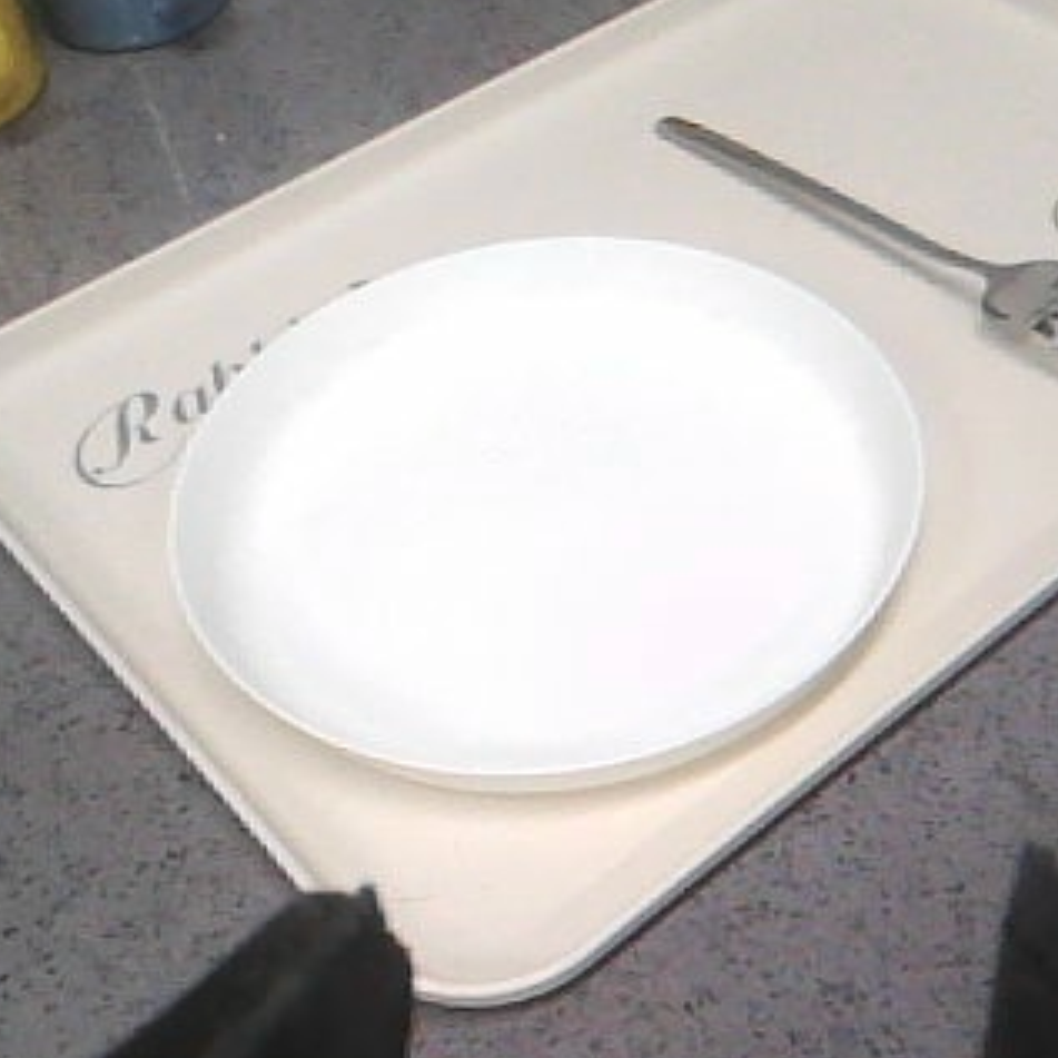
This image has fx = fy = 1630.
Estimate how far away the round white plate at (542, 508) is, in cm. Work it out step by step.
Physical size ≈ 18.1 cm
Opposite edges: (175, 512), (919, 512)
Size in the image = 919 − 175 = 744 px
Distance from the camera = focal length × physical size ÷ size in the image = 1630 × 18.1 ÷ 744 = 39.7 cm
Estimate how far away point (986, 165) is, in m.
0.502
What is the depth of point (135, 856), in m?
0.361
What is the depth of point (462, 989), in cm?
32.7
